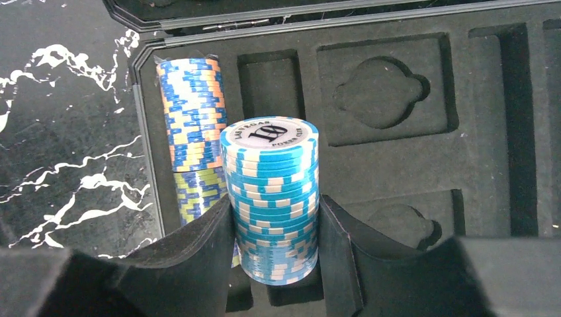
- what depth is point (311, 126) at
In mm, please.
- Around 118 mm.
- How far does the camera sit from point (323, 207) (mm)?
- That's 120 mm.
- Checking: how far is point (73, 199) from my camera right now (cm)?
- I'd say 24.0 cm.
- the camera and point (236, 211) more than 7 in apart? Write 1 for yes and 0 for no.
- 0
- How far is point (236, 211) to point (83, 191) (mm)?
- About 191 mm.
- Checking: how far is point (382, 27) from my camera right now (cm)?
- Somewhere near 18.7 cm.
